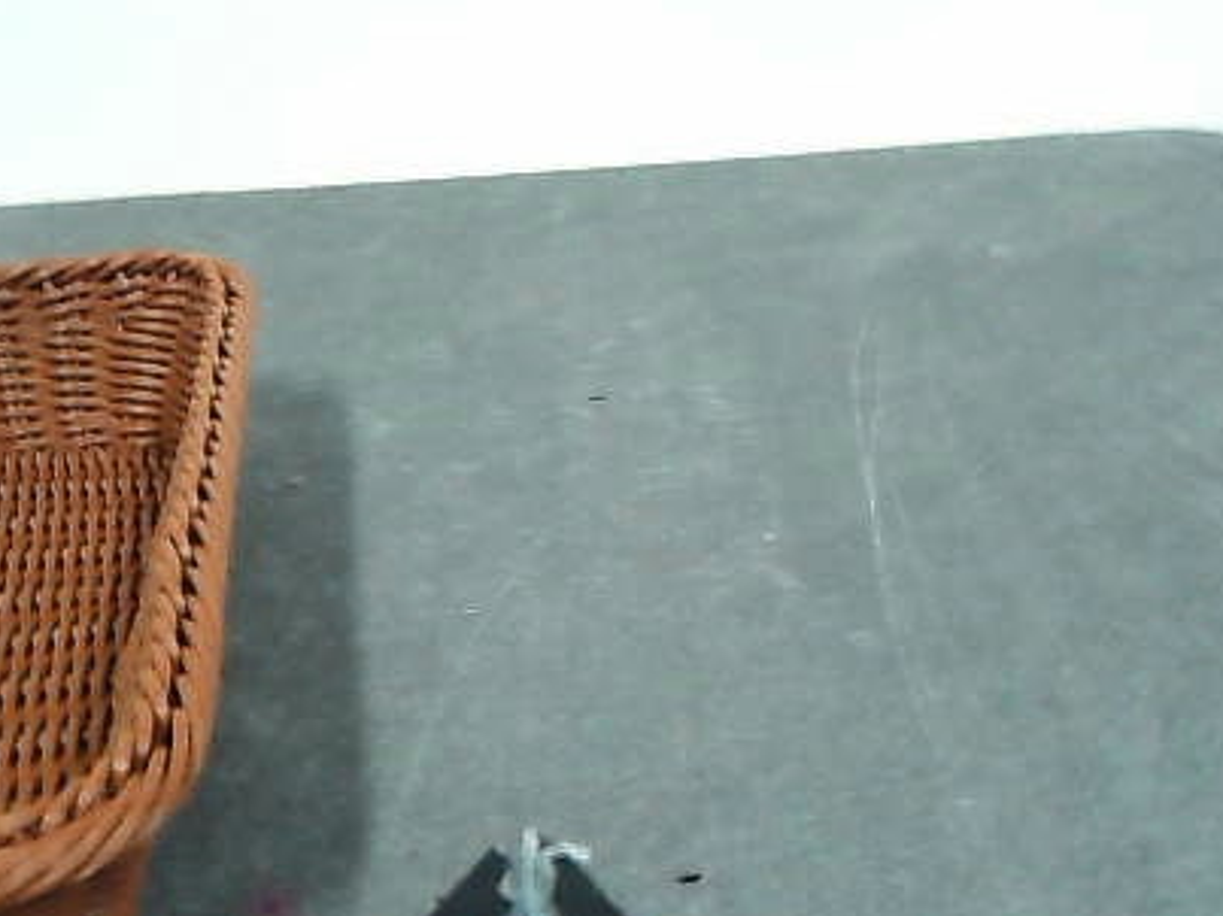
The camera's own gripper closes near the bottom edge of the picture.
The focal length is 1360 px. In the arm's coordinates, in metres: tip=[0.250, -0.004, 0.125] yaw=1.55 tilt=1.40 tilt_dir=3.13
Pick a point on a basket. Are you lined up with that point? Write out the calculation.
Basket: pixel (168, 717)
Going straight down, the gripper lands: below the image
Error right in the image ≈ -0.069 m
Error up in the image ≈ 0.099 m
Image right, in the arm's axes = (cos(yaw), sin(yaw)) = (cos(1.55), sin(1.55)) = (0.021, 1.000)
Image up, in the arm's axes = (-sin(yaw), cos(yaw)) = (-1.000, 0.021)
Move = error right × image right + error up × image up = -0.069 × (0.021, 1.000) + 0.099 × (-1.000, 0.021) = (-0.100, -0.067) m
New position = tip + move = (0.250, -0.004) + (-0.100, -0.067) = (0.150, -0.071) m
Length of the move = √((-0.100)² + (-0.067)²) = 0.120 m
Lined up (within 0.02 m)? 0.120 ≥ 0.02, so no
